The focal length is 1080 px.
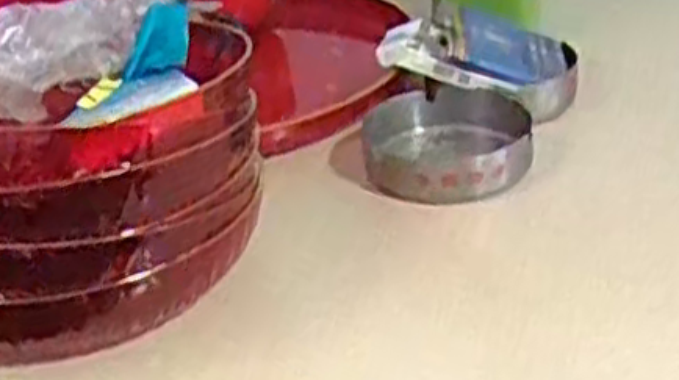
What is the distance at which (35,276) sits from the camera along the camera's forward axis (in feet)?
1.528

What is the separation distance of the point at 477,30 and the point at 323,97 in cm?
16.7

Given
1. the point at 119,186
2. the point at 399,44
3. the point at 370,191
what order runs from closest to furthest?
the point at 119,186
the point at 370,191
the point at 399,44

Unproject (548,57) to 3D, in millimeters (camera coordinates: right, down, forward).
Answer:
(139, -89, 727)

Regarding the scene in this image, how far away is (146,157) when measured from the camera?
1.536ft

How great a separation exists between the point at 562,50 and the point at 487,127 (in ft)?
0.278

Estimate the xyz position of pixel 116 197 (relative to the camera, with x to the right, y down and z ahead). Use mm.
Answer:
(-96, 3, 459)

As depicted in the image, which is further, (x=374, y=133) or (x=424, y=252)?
(x=374, y=133)

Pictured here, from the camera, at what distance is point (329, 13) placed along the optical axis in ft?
2.927

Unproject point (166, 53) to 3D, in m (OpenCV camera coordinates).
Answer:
(-0.096, -0.076, 0.592)

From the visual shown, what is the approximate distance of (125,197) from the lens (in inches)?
18.15

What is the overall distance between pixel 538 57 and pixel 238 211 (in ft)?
0.936

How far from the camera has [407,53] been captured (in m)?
0.700

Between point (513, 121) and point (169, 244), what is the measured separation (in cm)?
27.5

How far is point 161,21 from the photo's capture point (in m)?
0.598

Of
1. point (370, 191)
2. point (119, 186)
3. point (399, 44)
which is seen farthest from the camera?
point (399, 44)

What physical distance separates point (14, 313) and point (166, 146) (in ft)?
0.335

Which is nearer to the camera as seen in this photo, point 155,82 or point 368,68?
point 155,82

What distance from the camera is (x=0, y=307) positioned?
0.476 meters

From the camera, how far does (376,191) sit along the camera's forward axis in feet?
2.026

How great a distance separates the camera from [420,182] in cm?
60.5

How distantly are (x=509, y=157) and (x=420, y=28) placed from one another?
145 millimetres

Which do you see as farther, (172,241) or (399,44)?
(399,44)
